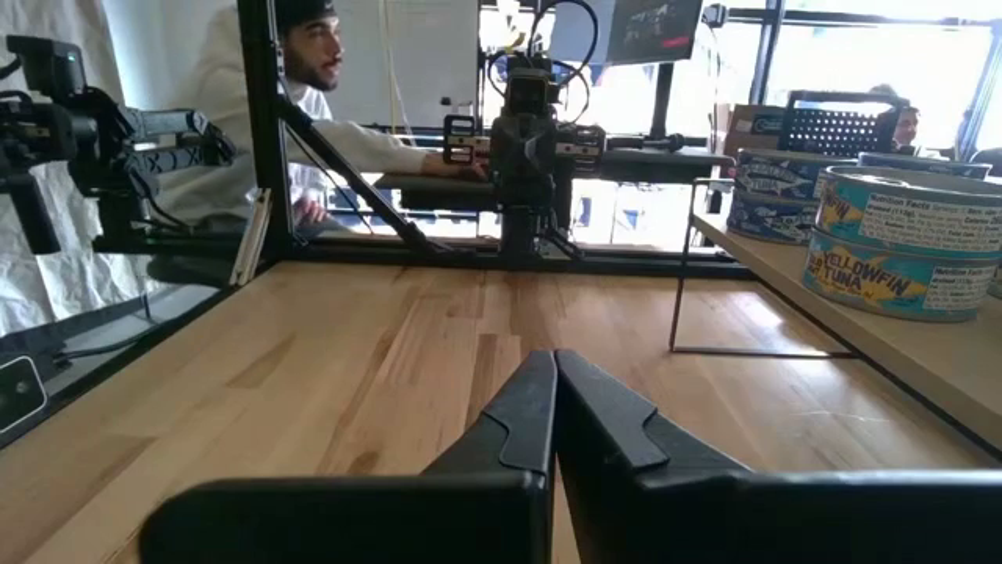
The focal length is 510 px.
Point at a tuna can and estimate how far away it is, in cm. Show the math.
Position in the image: (927, 289)
Endpoints: (893, 315), (903, 254)
Apparent span = √((903 - 893)² + (315 - 254)²) = 62 px
True span ≈ 3.1 cm
Depth = focal length × true span / apparent span = 510 × 3.1 / 62 = 25.5 cm
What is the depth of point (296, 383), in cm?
44.7
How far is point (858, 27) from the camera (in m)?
3.174
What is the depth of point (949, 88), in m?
3.237
